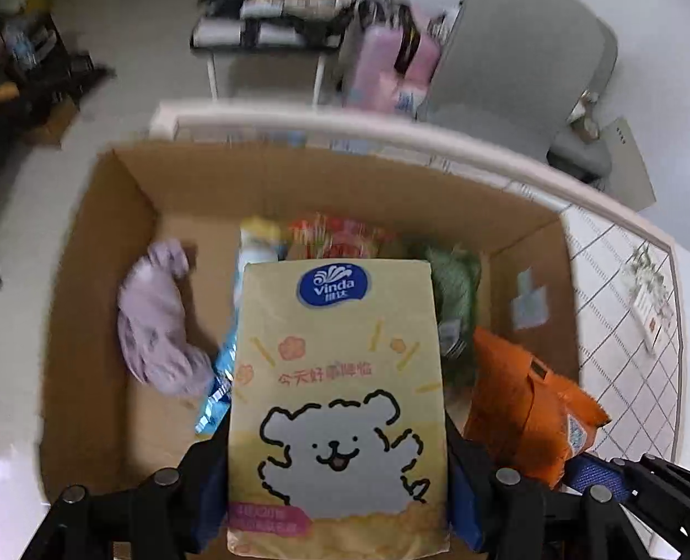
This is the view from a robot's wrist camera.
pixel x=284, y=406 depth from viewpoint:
8.0 cm.
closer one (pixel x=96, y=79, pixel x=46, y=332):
Pixel x=46, y=332.
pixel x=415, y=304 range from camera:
9.5 cm.
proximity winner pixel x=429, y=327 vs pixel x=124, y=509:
Pixel x=124, y=509.
